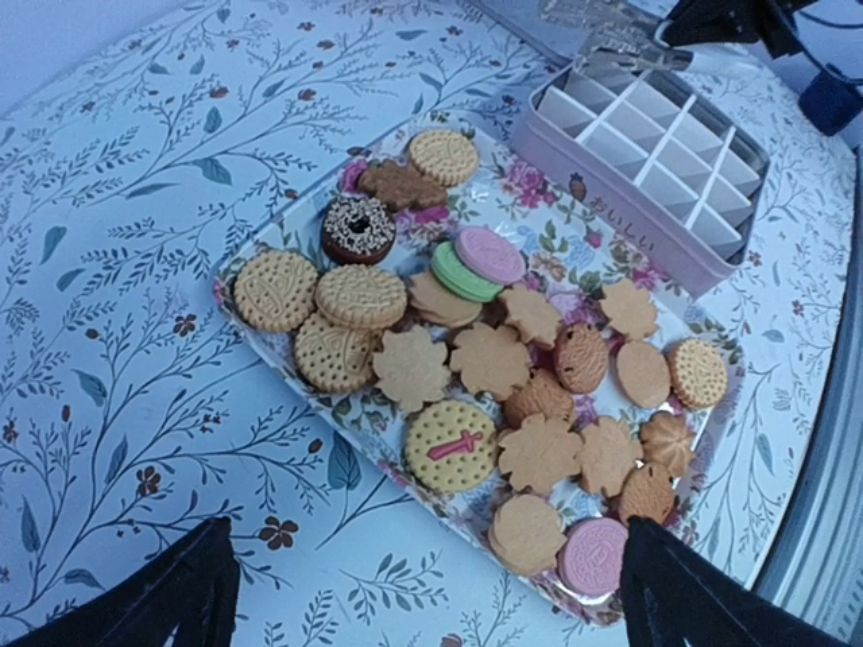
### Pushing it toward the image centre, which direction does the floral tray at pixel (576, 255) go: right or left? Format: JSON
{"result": "left"}

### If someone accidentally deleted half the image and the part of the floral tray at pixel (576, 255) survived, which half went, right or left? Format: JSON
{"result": "left"}

